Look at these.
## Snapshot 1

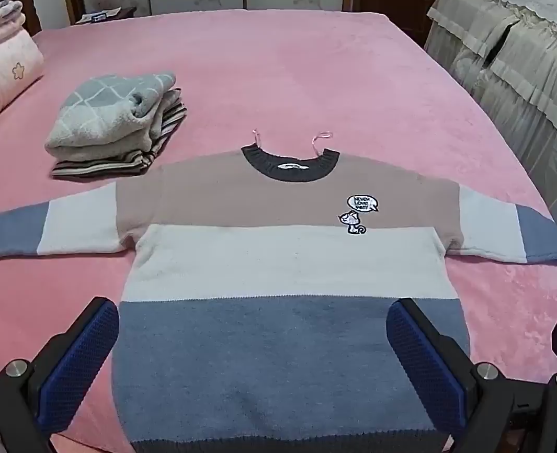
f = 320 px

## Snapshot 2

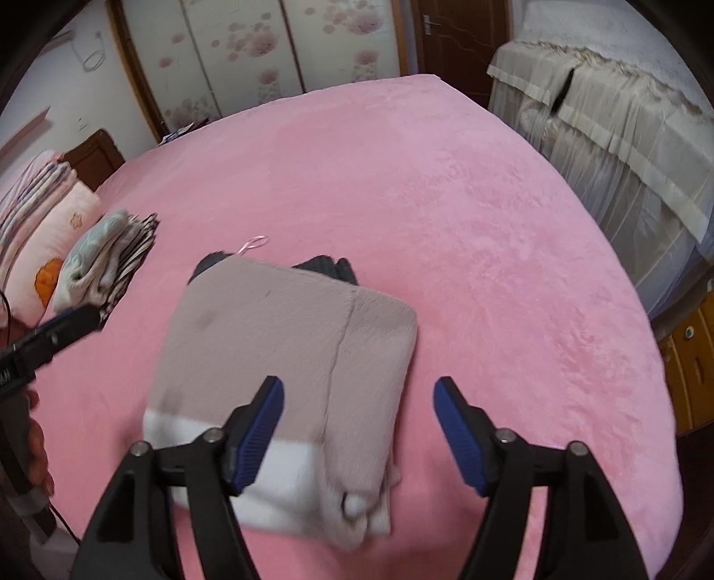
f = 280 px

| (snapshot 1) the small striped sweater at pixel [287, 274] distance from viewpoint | 427 mm |
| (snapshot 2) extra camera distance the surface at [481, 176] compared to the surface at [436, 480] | 186 mm |
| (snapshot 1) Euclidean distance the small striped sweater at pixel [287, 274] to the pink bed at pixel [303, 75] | 628 mm |
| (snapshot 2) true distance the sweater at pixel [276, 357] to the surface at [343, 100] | 971 mm |
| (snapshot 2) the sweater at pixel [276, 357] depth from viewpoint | 208 mm |
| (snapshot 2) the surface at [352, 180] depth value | 406 mm |
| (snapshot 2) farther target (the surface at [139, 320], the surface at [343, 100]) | the surface at [343, 100] |
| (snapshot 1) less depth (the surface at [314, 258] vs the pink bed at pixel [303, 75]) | the surface at [314, 258] |
